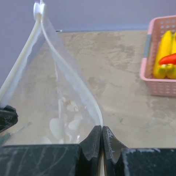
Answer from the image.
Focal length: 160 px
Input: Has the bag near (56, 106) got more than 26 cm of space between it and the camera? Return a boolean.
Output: true
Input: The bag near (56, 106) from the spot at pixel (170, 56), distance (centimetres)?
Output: Approximately 36.3 cm.
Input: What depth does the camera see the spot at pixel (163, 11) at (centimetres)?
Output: Close to 47.4 cm.
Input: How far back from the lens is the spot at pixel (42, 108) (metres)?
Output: I'd estimate 0.541 m.
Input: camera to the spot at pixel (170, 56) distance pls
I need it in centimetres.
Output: Close to 36.4 cm.
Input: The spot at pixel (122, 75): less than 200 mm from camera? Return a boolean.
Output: false
